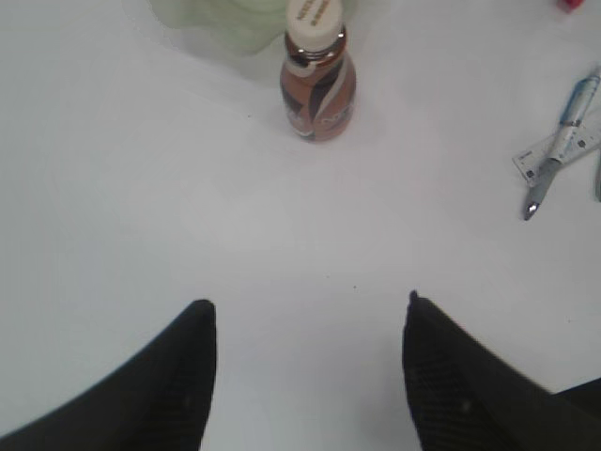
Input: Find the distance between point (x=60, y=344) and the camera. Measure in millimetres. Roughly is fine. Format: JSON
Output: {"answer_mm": 403}
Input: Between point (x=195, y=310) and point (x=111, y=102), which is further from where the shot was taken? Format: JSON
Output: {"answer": "point (x=111, y=102)"}
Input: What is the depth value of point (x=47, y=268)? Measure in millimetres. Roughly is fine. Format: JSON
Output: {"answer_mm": 413}
